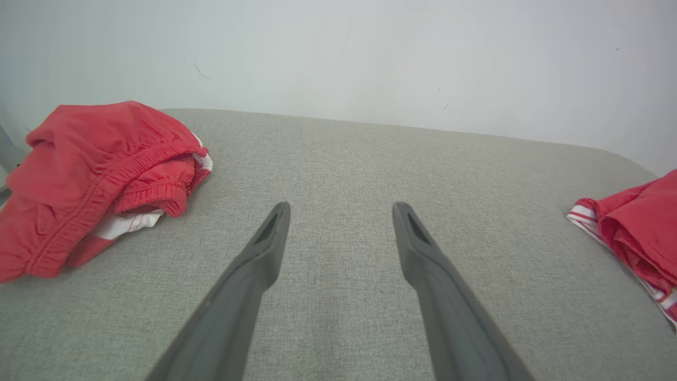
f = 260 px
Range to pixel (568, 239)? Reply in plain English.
Looks like 261 mm.
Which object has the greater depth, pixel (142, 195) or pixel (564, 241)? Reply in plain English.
The more distant is pixel (564, 241).
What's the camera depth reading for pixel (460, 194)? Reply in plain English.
It's about 293 mm away.
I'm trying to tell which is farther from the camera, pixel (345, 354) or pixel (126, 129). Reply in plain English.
Pixel (126, 129) is deeper.
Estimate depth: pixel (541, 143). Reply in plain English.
Maybe 487 mm.
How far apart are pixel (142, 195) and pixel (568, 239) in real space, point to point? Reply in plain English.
It's about 406 mm.
